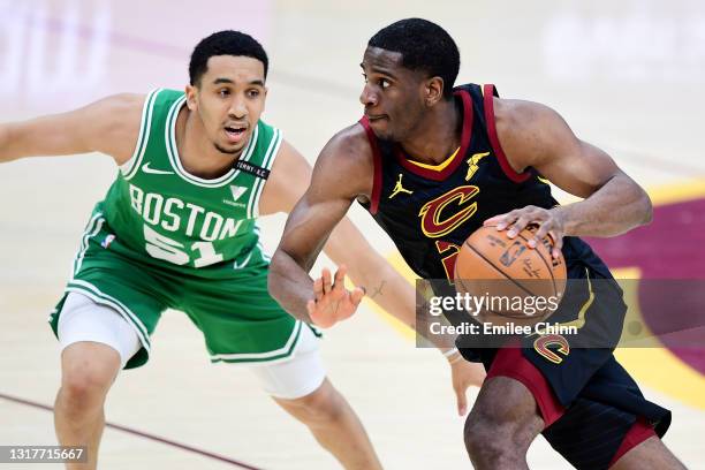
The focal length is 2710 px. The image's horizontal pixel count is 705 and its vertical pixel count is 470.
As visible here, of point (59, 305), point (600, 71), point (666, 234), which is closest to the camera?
point (59, 305)

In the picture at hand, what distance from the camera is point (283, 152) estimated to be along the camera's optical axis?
12.0m

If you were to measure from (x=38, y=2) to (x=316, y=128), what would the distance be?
9.21 meters

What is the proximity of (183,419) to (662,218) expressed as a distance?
7027mm

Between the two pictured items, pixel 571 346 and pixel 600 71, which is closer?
pixel 571 346

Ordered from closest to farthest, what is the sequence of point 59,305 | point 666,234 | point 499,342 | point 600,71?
1. point 499,342
2. point 59,305
3. point 666,234
4. point 600,71

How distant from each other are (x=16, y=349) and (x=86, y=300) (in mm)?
4019

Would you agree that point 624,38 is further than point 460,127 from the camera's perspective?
Yes

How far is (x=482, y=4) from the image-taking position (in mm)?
35281

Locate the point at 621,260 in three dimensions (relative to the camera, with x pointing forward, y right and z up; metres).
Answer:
(18.45, 1.83, -0.18)

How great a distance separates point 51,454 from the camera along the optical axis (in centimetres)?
1299

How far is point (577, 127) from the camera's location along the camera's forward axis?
24828 millimetres

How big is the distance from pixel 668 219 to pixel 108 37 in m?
10.9

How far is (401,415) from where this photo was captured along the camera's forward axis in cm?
1439

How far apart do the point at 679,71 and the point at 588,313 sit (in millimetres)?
19197

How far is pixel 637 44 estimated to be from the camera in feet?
103

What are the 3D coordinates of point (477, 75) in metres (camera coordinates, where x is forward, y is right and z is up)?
(27.67, 1.27, 1.63)

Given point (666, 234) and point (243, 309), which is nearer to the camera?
point (243, 309)

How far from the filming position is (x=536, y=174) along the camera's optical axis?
1016cm

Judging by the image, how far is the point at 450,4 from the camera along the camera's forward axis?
34406mm

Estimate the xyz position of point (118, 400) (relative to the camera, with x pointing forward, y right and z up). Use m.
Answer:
(14.45, -1.25, -0.88)

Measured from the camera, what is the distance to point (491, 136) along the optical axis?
9.97 metres

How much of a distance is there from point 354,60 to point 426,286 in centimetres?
1775
